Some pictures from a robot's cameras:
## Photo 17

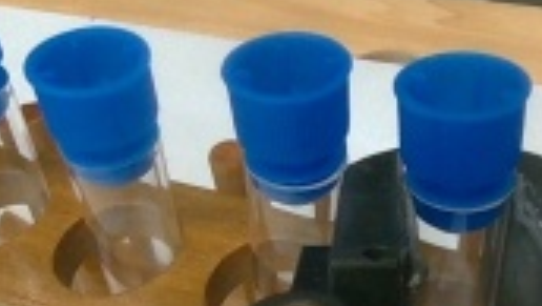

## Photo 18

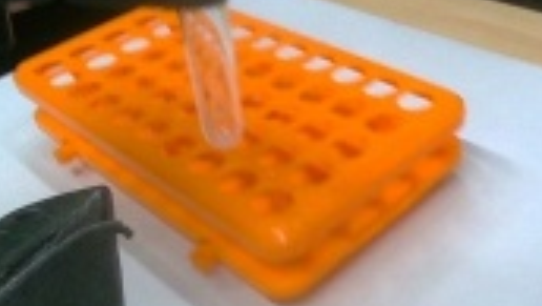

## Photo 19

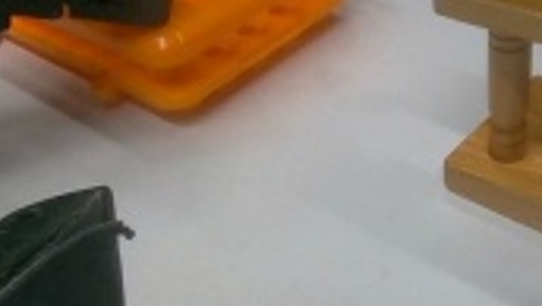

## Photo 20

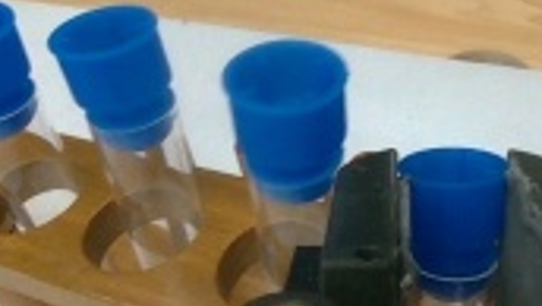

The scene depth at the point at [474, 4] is 36.3 cm.
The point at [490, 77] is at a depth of 28.2 cm.
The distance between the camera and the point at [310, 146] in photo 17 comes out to 7.4 cm.
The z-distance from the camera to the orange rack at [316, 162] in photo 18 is 29.4 cm.
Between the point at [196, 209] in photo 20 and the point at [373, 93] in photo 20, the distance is 17.6 cm.
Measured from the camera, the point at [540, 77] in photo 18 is 39.5 cm away.
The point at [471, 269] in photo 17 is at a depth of 7.5 cm.
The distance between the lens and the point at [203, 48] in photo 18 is 19.7 cm.
